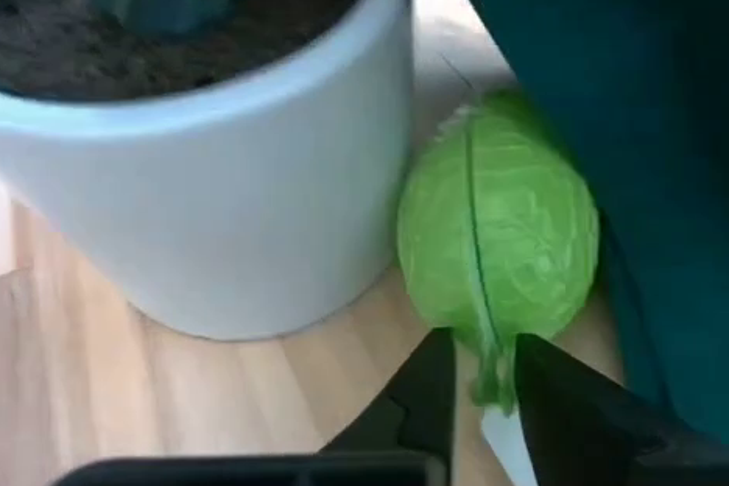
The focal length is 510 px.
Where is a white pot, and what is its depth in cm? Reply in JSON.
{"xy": [184, 154], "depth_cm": 8.2}
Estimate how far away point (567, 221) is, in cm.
11.1
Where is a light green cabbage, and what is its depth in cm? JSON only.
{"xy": [500, 239], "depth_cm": 10.8}
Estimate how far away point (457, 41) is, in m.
0.212
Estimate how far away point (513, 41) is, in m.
0.095
